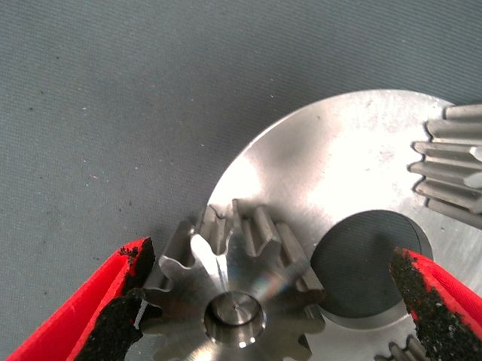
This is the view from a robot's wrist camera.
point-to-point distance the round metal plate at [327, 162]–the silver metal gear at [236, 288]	5.8 centimeters
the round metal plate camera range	10.8 centimeters
